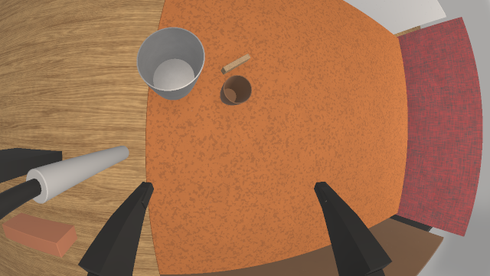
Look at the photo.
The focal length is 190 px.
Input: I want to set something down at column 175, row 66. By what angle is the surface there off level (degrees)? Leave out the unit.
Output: 0
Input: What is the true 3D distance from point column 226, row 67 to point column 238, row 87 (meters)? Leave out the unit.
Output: 0.052
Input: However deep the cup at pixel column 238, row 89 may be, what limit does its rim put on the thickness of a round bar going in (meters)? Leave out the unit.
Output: 0.052
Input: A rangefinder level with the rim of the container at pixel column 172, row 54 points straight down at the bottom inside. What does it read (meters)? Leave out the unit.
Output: 0.125
